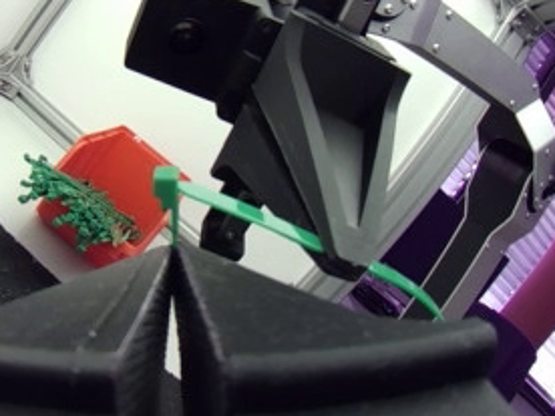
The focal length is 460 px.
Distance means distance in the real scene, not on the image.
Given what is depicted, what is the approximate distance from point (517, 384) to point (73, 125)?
49.07 inches

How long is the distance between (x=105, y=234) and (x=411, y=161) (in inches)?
22.29

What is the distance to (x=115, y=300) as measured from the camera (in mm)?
63

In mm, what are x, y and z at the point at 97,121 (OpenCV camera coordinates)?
(-334, -159, 792)

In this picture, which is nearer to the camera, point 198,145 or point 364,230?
point 364,230

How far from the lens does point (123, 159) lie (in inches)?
26.91

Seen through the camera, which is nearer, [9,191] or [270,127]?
[270,127]

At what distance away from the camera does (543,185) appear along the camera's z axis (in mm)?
410

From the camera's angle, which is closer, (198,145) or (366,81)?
(366,81)

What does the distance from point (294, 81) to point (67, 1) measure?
791 millimetres

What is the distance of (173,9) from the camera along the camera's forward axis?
0.162 meters

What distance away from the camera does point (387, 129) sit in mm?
141

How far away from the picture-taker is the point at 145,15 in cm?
16.1

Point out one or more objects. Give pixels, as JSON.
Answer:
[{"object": "tie", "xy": [240, 210]}]

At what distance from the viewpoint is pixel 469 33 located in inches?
11.62

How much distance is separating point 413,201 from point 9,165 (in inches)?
26.53

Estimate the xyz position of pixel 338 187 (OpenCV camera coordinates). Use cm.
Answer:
(1.7, -0.5, 12.3)

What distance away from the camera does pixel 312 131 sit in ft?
0.401
